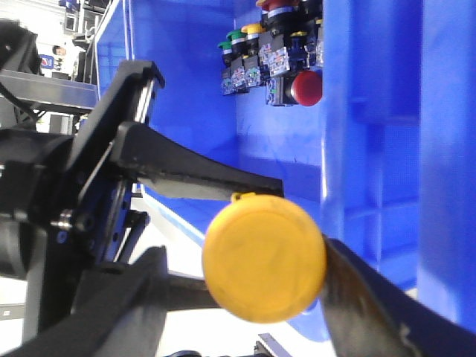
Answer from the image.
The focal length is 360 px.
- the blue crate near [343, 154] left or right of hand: right
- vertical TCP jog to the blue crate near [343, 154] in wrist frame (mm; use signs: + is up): 23
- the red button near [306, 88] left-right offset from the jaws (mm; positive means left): -72
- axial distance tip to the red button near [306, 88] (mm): 287
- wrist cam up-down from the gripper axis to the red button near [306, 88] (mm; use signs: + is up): 17
